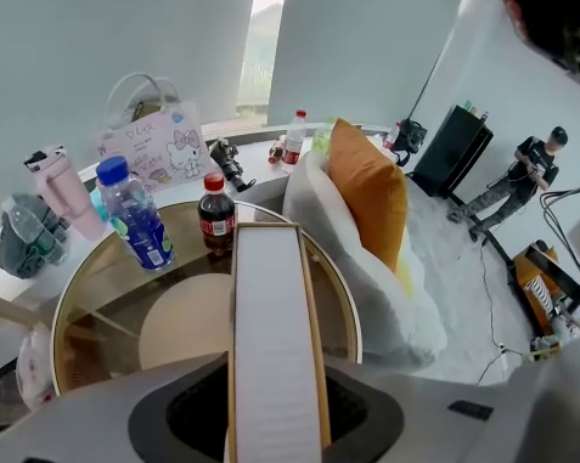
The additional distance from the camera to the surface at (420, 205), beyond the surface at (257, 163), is 102.8 centimeters.
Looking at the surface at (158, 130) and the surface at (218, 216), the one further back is the surface at (158, 130).
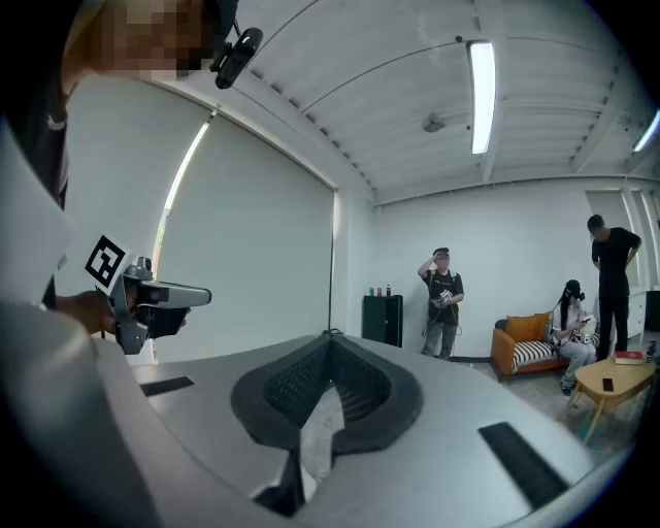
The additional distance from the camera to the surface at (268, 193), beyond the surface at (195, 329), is 53.7 centimeters.
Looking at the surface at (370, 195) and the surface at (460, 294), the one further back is the surface at (370, 195).
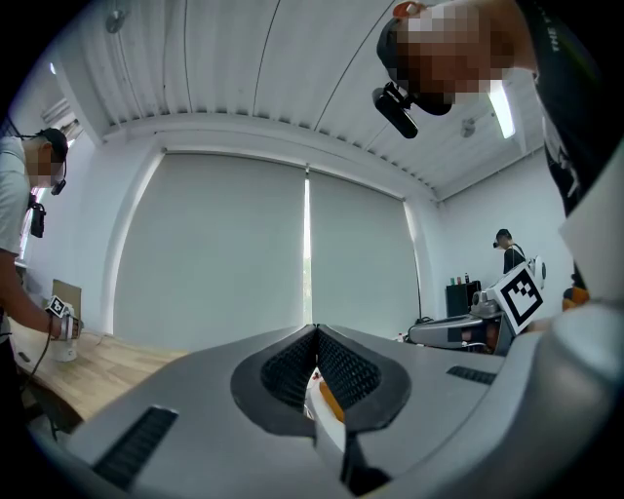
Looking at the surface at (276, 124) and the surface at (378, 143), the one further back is the surface at (378, 143).
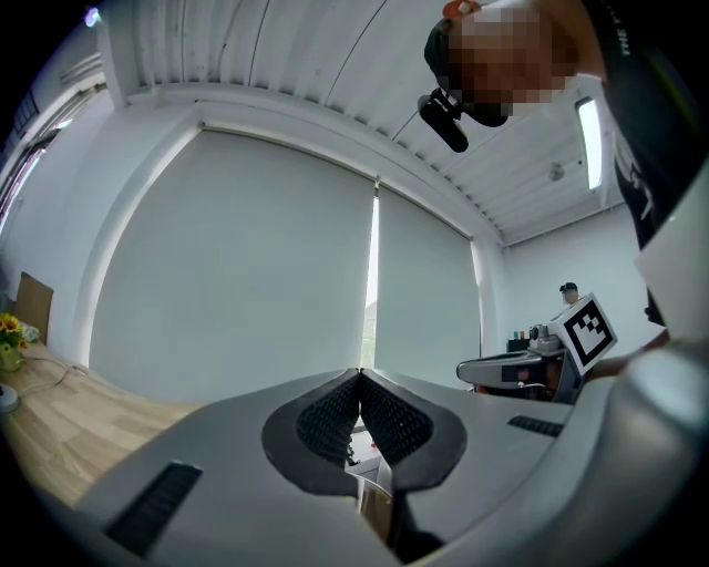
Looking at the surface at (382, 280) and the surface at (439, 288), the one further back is the surface at (439, 288).
